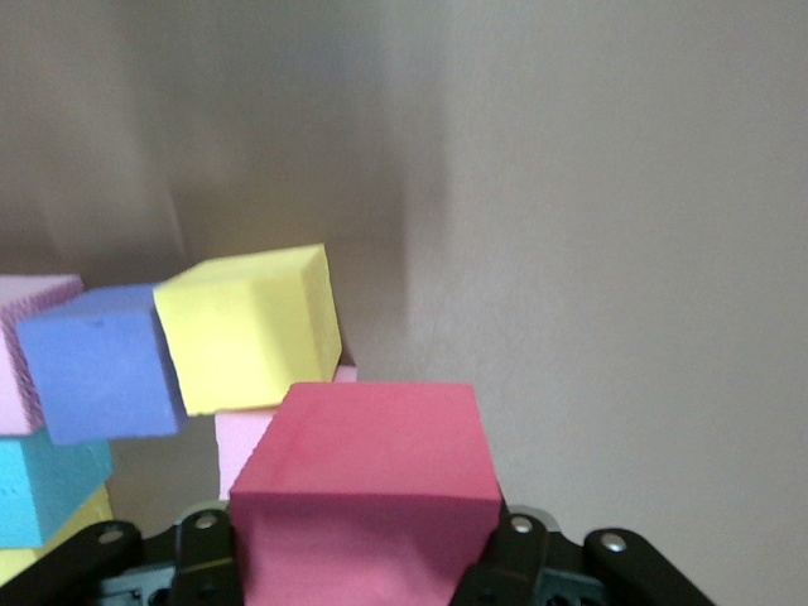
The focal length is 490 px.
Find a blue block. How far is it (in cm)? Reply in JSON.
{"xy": [96, 350], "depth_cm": 21.2}
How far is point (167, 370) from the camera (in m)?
0.217
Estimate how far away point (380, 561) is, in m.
0.117
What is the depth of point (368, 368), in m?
0.277
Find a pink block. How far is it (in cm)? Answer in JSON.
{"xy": [366, 493], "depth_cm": 11.3}
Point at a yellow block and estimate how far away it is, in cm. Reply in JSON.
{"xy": [248, 321], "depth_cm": 20.6}
